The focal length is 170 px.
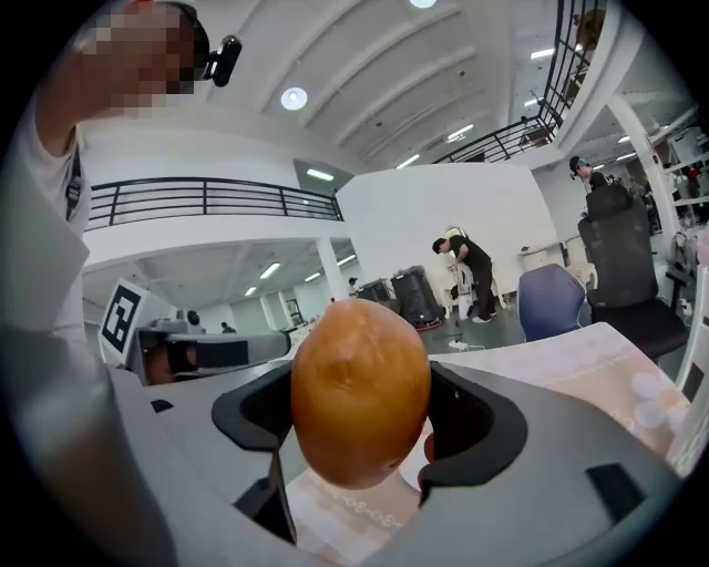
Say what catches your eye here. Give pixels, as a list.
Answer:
- bread roll (360, 391)

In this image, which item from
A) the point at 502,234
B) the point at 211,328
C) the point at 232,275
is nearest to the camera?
the point at 502,234

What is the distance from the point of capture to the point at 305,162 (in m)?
3.82

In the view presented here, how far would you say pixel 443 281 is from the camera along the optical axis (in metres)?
2.62

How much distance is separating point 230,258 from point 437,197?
403.2cm

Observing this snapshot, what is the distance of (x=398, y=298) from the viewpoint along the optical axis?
2707mm

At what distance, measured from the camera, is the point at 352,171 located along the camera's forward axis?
5067 millimetres

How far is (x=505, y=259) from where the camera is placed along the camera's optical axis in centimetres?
216.0

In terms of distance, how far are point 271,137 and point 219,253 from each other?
304.3 cm

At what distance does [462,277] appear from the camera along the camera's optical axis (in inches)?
89.83

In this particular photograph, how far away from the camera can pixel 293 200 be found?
3.22m

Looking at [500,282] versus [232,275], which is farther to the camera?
[232,275]

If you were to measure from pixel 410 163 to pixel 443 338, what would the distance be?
24.351 ft

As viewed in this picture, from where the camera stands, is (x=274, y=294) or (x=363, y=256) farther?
(x=274, y=294)

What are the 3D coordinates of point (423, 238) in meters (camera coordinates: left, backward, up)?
(-1.169, -2.923, 0.808)

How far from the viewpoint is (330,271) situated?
10.951 ft

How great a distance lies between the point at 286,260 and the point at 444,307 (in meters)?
3.87

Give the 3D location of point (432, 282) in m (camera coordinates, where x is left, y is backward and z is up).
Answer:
(-1.331, -2.939, -0.010)
